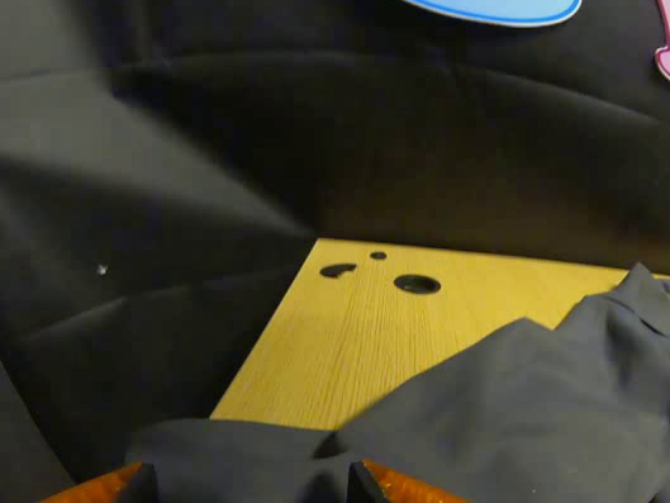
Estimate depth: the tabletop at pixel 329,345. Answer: 0.322 m.
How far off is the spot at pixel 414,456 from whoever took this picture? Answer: 0.187 m.
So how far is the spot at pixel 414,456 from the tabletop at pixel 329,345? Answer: 0.148 m.
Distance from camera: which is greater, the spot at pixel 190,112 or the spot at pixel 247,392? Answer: The spot at pixel 190,112.
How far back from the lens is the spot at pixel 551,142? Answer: 0.429 m.
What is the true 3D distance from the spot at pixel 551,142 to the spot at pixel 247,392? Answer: 0.453 m.
